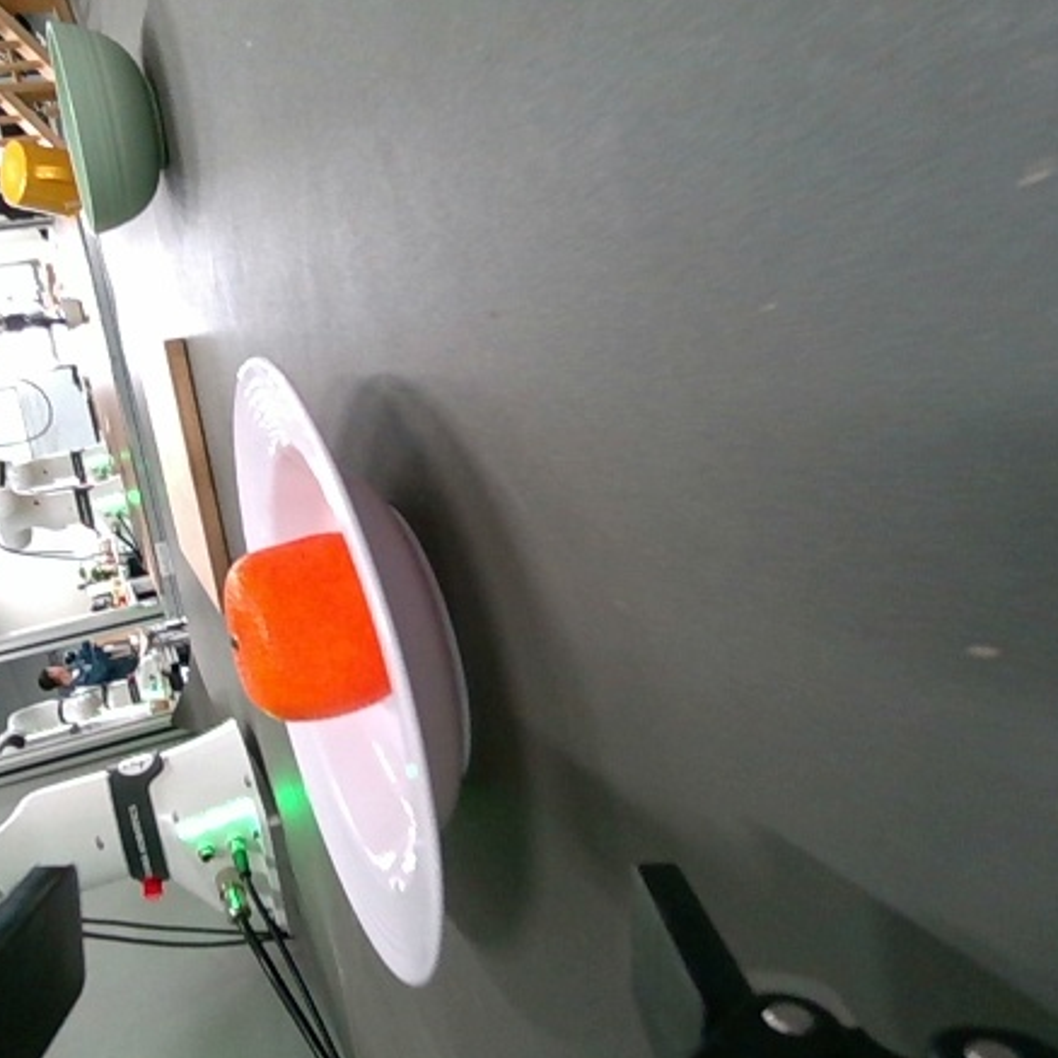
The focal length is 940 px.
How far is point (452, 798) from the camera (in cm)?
27.1
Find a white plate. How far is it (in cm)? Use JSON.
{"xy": [382, 766], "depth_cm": 36.5}
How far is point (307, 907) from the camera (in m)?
0.83
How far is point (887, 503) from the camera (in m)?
0.12
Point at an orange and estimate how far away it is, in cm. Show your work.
Position in the image: (298, 612)
Endpoints: (277, 545), (325, 715)
Size in pixels = √((325 - 277)² + (715 - 545)²) = 177 px
Actual size ≈ 5.8 cm
Depth = focal length · actual size / size in pixels = 940 · 5.8 / 177 = 30.8 cm
